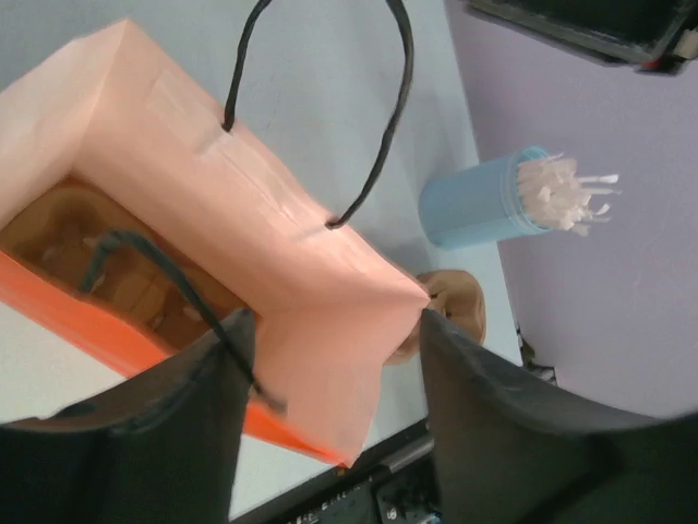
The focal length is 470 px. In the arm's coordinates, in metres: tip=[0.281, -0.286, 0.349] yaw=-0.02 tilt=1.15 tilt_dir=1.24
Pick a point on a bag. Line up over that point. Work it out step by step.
Bag: at (163, 168)
Going straight down, the gripper lands at: (129, 339)
Error right in the picture ≈ -0.020 m, ignoring height (the point only appears right of the landing spot because of the viewpoint)
Error up in the picture ≈ 0.100 m
Picture right, in the arm's axes = (cos(yaw), sin(yaw)) = (cos(-0.02), sin(-0.02)) = (1.000, -0.020)
Picture up, in the arm's axes = (-sin(yaw), cos(yaw)) = (0.020, 1.000)
Move = error right × picture right + error up × picture up = -0.020 × (1.000, -0.020) + 0.100 × (0.020, 1.000) = (-0.018, 0.100) m
Target = tip + move = (0.281, -0.286) + (-0.018, 0.100) = (0.263, -0.186) m
Distance to move = √((-0.018)² + 0.100²) = 0.102 m
Lined up to begin with (within 0.02 m)? 0.102 ≥ 0.02, so no
